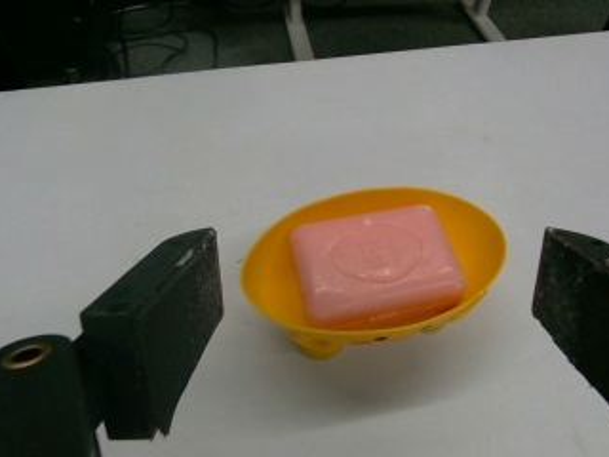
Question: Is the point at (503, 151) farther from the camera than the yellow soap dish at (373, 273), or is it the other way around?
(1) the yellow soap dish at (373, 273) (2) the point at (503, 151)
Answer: (2) the point at (503, 151)

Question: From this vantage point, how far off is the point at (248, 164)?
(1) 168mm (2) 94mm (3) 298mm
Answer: (3) 298mm

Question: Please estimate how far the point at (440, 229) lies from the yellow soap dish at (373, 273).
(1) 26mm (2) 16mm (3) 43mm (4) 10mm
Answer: (3) 43mm

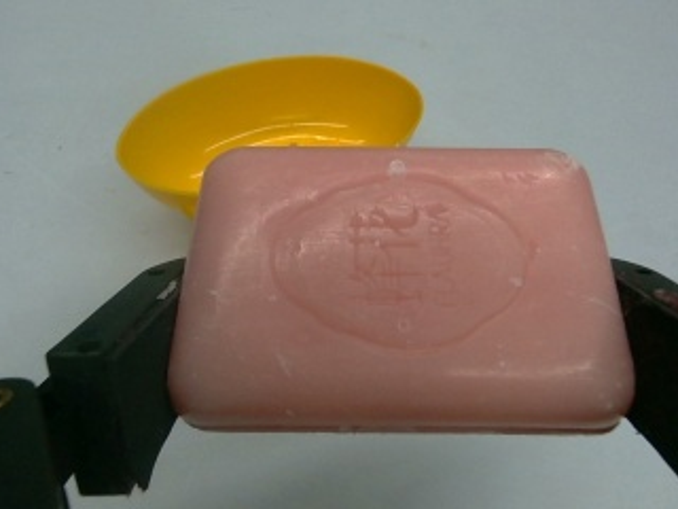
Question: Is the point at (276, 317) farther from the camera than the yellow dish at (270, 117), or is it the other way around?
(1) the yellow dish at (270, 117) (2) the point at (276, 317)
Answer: (1) the yellow dish at (270, 117)

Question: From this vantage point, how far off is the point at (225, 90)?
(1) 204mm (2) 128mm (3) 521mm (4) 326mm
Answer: (1) 204mm

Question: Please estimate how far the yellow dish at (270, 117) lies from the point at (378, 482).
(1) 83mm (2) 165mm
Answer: (2) 165mm

